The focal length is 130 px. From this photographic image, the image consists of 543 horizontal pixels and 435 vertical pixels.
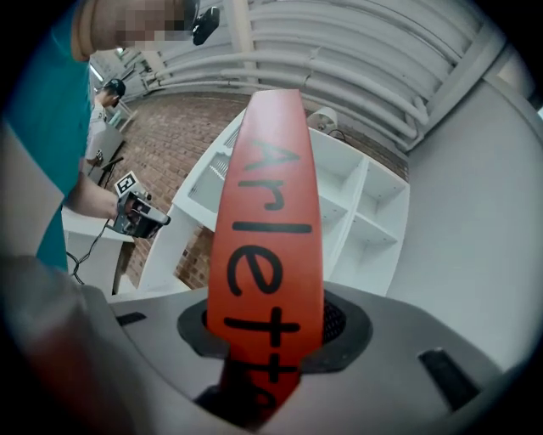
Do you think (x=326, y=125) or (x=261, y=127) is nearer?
(x=261, y=127)

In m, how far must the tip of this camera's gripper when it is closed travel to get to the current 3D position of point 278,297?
0.06

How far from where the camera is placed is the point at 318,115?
67.0cm

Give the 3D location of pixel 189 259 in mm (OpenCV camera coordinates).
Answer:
(-567, 297, 750)

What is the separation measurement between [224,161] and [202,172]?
110 millimetres

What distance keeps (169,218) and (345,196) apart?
27.21 inches

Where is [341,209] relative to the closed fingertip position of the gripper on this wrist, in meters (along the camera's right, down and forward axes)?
(0.279, -0.078, 0.374)

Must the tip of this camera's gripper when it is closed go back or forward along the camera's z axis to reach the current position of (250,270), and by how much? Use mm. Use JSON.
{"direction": "back", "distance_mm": 49}

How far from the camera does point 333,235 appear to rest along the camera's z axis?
1.620 ft

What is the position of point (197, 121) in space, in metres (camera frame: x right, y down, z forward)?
(-0.783, -0.966, 1.020)

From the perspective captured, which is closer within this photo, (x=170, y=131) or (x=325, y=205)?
(x=325, y=205)

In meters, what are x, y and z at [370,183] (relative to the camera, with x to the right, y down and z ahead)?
(0.557, -0.183, 0.628)

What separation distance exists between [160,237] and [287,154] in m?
0.69

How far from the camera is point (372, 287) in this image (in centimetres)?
43.9

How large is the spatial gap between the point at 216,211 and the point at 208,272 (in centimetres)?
50.2

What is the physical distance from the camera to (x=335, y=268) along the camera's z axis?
24.86 inches

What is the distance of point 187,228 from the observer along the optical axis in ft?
2.11

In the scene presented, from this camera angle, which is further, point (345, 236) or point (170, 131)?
point (170, 131)

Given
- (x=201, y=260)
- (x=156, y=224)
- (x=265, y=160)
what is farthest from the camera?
(x=201, y=260)

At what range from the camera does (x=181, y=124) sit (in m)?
1.03

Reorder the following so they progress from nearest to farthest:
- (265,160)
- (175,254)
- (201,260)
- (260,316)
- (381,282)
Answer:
(260,316) < (265,160) < (381,282) < (175,254) < (201,260)

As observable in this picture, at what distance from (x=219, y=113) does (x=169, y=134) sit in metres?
0.59

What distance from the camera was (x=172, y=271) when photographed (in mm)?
644

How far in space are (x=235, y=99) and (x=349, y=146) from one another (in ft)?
4.32

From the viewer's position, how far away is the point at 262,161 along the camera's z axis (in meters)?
0.07

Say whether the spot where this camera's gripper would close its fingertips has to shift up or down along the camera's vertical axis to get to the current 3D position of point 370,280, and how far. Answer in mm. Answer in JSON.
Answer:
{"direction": "down", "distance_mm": 251}

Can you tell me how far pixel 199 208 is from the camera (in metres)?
0.47
